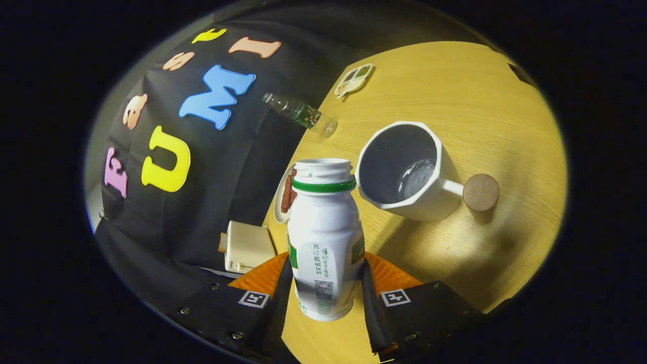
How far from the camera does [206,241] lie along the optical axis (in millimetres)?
655

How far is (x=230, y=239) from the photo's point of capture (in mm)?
392

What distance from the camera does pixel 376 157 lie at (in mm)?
154

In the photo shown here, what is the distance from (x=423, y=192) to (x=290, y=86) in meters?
0.823

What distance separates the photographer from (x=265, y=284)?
0.082m

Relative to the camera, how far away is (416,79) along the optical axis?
232 mm

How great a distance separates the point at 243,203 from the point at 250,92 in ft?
2.001

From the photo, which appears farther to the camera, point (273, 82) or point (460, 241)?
point (273, 82)

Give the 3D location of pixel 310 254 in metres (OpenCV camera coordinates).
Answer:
(-0.011, 0.045, 0.092)

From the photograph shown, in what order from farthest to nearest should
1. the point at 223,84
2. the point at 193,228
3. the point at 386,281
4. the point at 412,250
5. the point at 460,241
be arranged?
the point at 193,228 > the point at 223,84 > the point at 412,250 > the point at 460,241 > the point at 386,281

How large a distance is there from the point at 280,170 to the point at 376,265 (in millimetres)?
705

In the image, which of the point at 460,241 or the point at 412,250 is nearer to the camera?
the point at 460,241

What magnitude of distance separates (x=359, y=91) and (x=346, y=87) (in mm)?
89

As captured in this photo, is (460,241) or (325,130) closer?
(460,241)

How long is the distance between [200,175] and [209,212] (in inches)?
8.11

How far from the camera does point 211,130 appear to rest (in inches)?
22.03

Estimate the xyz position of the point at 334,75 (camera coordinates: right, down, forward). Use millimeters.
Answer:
(31, -707, 695)

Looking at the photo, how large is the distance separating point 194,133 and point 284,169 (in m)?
0.496

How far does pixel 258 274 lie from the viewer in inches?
3.65

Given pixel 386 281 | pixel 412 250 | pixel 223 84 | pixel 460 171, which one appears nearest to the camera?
pixel 386 281

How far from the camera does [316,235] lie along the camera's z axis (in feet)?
0.291

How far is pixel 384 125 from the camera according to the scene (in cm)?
28.6

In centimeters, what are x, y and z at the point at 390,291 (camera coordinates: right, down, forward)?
(3.4, 6.4, 6.8)
